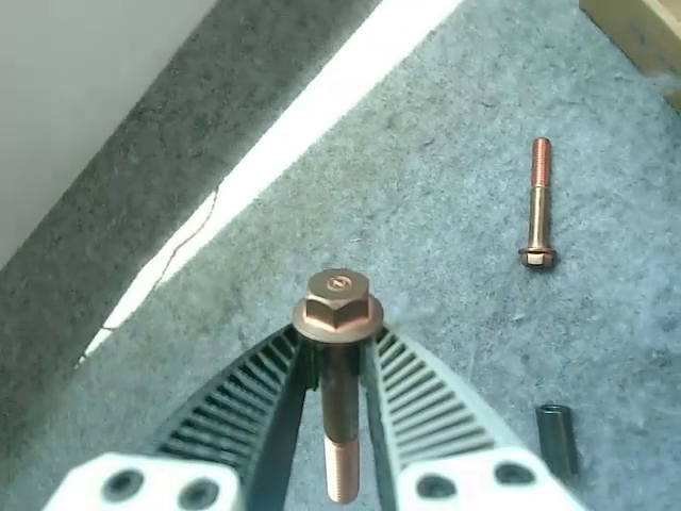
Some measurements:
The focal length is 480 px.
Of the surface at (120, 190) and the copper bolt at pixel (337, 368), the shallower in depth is the copper bolt at pixel (337, 368).
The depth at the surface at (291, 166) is 34.1 cm.
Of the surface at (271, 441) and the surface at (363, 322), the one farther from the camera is the surface at (363, 322).
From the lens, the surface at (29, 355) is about 41.6 cm away.
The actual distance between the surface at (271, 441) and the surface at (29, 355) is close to 41.5 cm.
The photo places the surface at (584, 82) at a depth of 27.8 cm.
